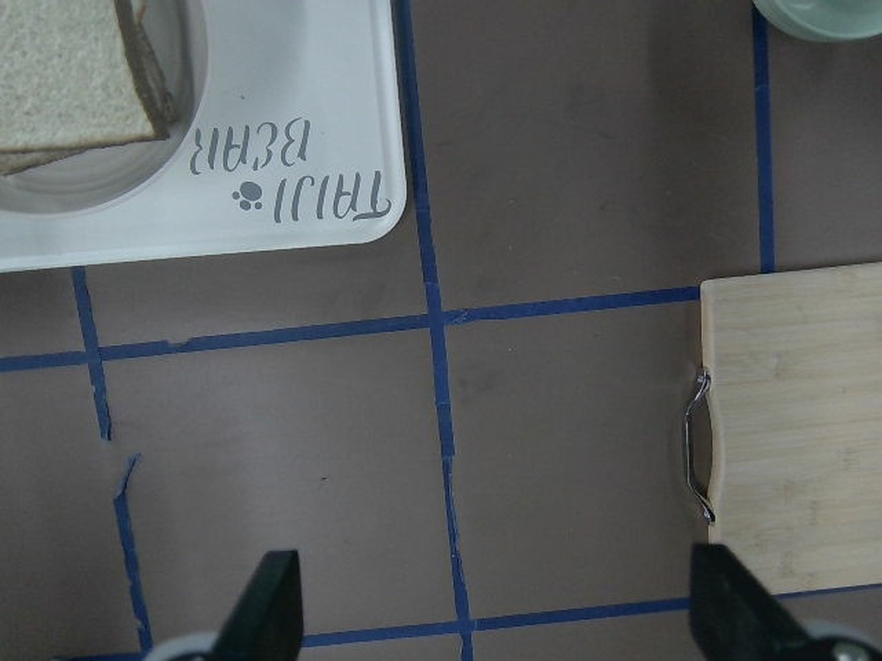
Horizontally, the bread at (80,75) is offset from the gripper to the left.
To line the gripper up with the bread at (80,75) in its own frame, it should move 19 centimeters left and 16 centimeters up.
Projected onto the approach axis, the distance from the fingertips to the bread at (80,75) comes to 17 centimeters.
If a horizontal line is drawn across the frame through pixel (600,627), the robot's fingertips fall above it.
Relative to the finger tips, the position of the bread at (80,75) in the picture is higher.
